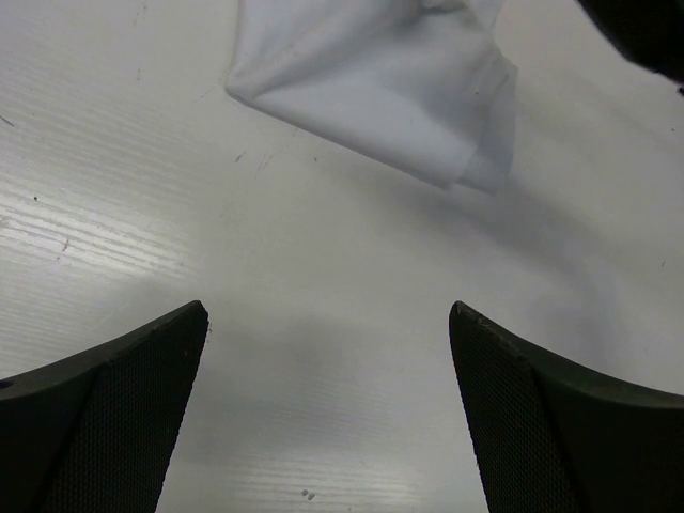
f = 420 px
Q: Exercise: find the lateral displacement from the fingertips to the cloth at column 402, row 80. Use centimetres. Return JSON. Use signs: + is left.
A: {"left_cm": -4.2}
Q: Please tell me the depth of the cloth at column 402, row 80 as seen from the camera. Use centimetres. Return JSON.
A: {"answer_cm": 25.6}
